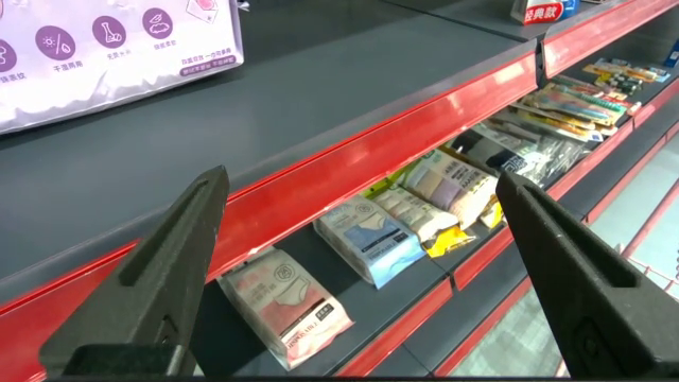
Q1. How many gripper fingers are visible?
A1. Two

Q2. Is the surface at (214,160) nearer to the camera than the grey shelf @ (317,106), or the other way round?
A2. The surface at (214,160)

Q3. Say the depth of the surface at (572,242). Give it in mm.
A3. 94 mm

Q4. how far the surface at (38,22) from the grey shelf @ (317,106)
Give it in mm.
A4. 181 mm

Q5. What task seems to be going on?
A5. The gripper seems to be reaching toward the shelves, perhaps to pick up or place a packaged item.

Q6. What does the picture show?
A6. A two-fingered gripper is in front of grey store shelves with red edges, holding various packaged goods.

